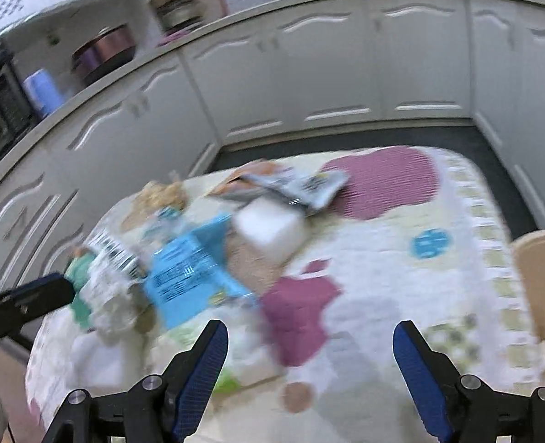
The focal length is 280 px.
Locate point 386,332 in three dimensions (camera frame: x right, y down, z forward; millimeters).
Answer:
(73, 71, 160)

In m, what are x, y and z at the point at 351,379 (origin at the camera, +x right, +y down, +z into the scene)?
(0.047, 0.096, 0.147)

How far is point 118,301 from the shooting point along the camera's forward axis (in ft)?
0.650

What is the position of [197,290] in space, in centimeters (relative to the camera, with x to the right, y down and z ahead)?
(-5.8, 5.1, 20.8)

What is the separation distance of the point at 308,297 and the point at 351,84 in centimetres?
127.2

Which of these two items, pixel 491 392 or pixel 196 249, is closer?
pixel 491 392

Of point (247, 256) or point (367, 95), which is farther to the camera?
point (367, 95)

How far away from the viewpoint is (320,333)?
0.584ft

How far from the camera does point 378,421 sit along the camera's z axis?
0.122 m

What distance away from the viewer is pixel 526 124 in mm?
585

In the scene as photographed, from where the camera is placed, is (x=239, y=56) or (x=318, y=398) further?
(x=239, y=56)

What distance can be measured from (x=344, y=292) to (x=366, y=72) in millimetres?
1261

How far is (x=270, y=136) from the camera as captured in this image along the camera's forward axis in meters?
1.520

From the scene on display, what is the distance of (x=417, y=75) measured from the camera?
3.486ft

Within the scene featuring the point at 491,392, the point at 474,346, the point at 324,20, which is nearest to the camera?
the point at 491,392

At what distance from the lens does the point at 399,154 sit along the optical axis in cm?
29.0

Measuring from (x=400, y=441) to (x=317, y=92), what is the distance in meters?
1.402

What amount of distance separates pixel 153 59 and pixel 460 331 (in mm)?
1417

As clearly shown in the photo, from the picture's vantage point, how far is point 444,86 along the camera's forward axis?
1052 mm

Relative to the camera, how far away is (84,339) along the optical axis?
0.211 m

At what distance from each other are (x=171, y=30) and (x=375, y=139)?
1481 millimetres

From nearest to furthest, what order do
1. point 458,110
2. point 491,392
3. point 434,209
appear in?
point 491,392 < point 434,209 < point 458,110

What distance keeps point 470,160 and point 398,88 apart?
481 mm
